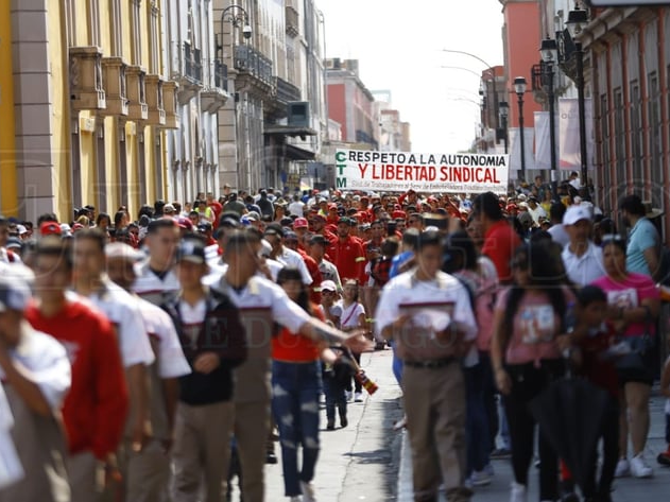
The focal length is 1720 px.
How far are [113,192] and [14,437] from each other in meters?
28.4

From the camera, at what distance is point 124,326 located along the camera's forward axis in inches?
355

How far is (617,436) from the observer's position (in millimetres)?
10518

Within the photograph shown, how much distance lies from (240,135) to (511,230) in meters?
52.4

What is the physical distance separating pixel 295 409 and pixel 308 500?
68 centimetres

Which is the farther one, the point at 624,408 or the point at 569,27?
the point at 569,27

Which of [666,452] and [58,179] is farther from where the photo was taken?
[58,179]

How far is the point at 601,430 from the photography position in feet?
34.1

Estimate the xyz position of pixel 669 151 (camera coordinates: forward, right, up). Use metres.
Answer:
(23.05, 4.47, 1.33)

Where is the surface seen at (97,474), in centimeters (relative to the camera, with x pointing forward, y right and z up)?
(833, -115, -109)

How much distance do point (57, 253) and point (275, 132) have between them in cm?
6879

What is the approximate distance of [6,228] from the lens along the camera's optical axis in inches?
639

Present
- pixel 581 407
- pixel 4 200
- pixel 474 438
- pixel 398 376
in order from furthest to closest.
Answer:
1. pixel 4 200
2. pixel 398 376
3. pixel 474 438
4. pixel 581 407

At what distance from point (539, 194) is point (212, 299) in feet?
95.1

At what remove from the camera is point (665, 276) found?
43.2 feet

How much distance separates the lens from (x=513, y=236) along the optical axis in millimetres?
12639

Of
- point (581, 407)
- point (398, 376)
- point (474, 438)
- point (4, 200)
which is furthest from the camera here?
point (4, 200)

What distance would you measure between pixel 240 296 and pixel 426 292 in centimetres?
118

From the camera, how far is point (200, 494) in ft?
33.9

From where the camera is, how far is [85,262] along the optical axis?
901 centimetres

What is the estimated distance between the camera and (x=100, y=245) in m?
9.00

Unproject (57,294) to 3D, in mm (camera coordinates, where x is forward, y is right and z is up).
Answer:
(8245, -1330, -209)

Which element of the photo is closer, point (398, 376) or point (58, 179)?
point (398, 376)
